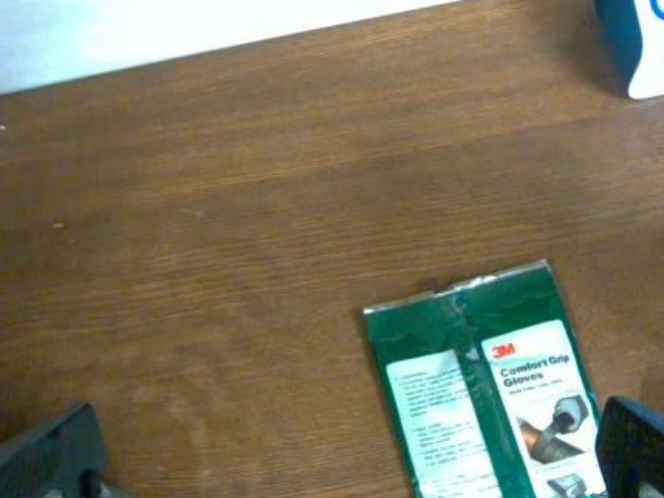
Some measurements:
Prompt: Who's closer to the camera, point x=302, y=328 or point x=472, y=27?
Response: point x=302, y=328

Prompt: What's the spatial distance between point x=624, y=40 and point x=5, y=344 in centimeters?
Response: 55.5

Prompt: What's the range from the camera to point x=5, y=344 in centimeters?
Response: 41.6

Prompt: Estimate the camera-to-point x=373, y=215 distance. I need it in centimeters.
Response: 41.0

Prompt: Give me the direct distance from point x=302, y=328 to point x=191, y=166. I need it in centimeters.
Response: 17.9

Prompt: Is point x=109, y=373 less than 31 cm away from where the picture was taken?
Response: nope

